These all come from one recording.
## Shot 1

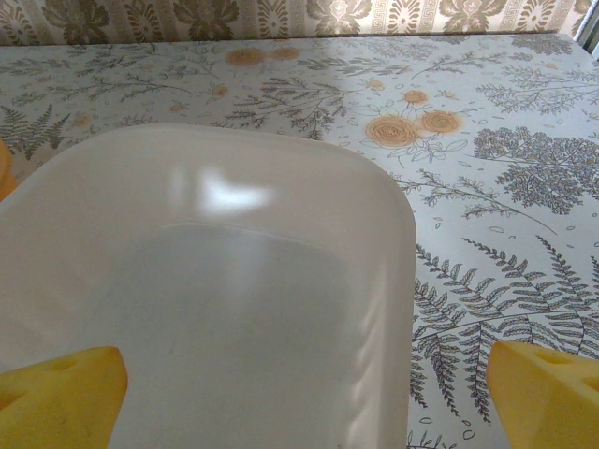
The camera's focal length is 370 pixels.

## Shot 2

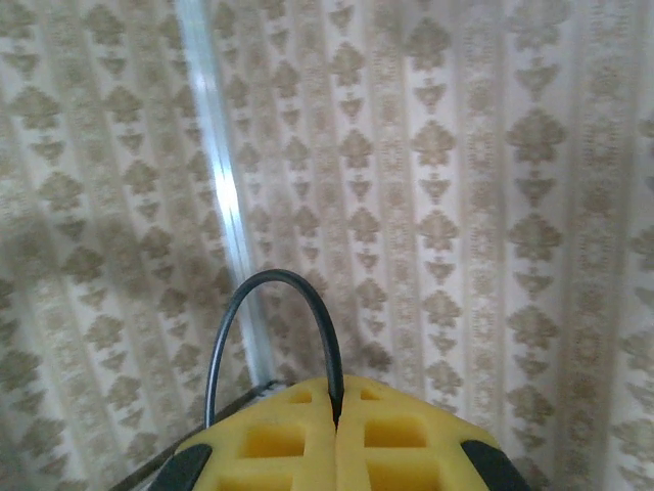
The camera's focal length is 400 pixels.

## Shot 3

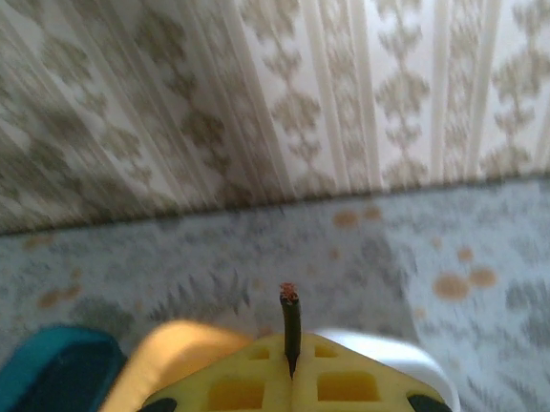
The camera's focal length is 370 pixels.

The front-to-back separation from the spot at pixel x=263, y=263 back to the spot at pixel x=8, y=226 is 0.229 meters.
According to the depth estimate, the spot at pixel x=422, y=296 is 0.447 meters from the camera.
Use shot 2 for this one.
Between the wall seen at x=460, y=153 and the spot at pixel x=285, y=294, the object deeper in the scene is the spot at pixel x=285, y=294.
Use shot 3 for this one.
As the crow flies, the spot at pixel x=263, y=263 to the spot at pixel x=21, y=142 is 0.440 meters.
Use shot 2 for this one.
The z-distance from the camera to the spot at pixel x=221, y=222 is 0.927 meters.
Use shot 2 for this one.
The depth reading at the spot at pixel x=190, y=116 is 0.844 meters.
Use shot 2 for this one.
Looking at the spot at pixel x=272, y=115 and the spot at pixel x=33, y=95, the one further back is the spot at pixel x=272, y=115.
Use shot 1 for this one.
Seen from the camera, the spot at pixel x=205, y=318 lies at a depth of 0.179 meters.
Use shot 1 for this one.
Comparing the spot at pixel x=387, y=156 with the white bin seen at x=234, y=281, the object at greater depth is the spot at pixel x=387, y=156.
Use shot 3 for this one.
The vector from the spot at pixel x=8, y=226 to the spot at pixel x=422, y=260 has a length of 0.802 meters.
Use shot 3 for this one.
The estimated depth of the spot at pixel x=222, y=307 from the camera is 0.515 meters.
